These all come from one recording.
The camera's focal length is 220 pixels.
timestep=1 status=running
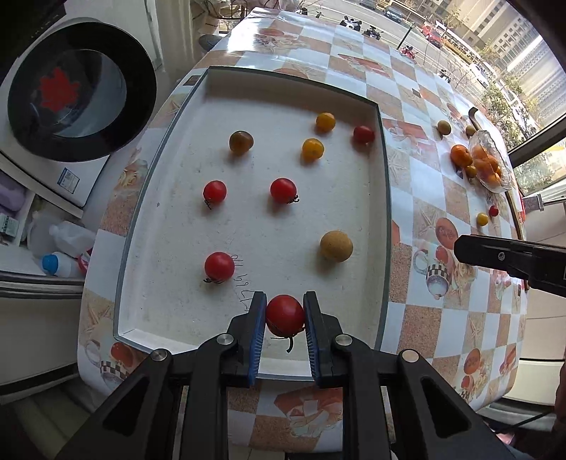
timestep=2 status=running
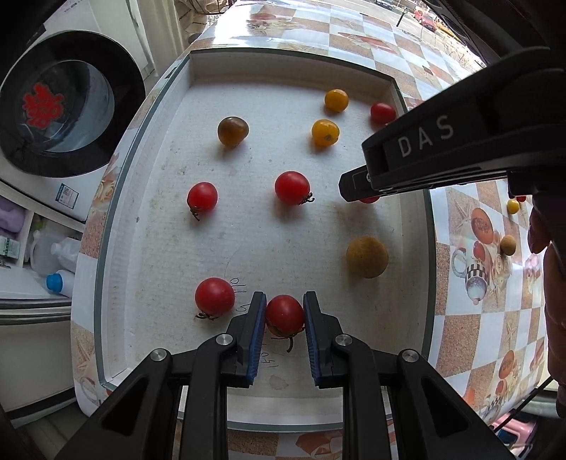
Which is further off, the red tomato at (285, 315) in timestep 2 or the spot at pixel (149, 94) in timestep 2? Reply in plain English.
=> The spot at pixel (149, 94) in timestep 2.
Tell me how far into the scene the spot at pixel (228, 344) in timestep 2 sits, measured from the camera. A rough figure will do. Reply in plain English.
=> Roughly 74 mm.
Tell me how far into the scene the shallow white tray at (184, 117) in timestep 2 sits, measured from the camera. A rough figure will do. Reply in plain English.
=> The camera is 157 mm from the shallow white tray at (184, 117) in timestep 2.
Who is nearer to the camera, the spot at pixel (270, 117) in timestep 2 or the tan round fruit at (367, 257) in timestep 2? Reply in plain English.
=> The tan round fruit at (367, 257) in timestep 2, it seems.
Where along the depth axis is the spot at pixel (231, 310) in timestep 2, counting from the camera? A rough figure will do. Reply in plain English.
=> Around 129 mm.
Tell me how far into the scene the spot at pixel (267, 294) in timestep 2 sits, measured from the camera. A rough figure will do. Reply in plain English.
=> About 133 mm from the camera.
